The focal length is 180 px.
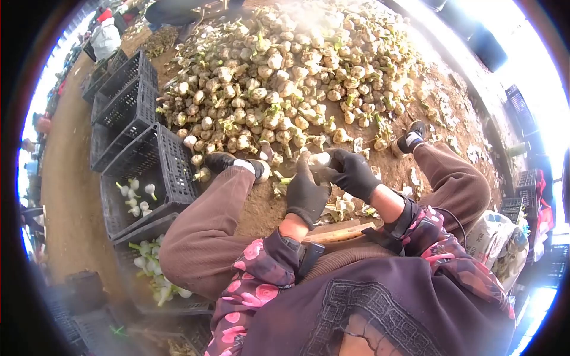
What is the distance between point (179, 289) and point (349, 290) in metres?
0.640

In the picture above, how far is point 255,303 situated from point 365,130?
0.696 metres

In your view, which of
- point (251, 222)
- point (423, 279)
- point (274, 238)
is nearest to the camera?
point (423, 279)

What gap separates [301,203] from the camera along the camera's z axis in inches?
12.72

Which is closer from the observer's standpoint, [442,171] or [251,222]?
[442,171]

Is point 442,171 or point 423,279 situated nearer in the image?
point 423,279

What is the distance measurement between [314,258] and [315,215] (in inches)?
3.31

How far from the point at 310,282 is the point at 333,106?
0.661m

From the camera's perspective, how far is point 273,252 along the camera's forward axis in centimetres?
28.8

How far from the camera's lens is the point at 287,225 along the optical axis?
1.054 ft

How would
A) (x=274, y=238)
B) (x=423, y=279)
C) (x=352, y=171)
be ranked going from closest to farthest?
1. (x=423, y=279)
2. (x=274, y=238)
3. (x=352, y=171)

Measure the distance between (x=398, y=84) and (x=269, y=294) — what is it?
2.817ft

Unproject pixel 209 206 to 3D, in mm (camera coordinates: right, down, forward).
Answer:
(-209, 53, 394)

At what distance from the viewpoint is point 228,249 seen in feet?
1.130

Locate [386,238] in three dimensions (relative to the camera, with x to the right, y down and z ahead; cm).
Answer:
(18.1, 11.1, 33.1)

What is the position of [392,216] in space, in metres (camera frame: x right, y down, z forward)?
(0.183, 0.064, 0.318)

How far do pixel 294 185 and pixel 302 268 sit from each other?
0.156m

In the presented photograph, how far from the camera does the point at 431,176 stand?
18.74 inches

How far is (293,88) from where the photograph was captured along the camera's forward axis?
58.7 cm

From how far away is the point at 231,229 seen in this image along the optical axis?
0.426 metres

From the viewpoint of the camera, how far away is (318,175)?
39.1 cm

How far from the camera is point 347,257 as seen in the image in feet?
1.011
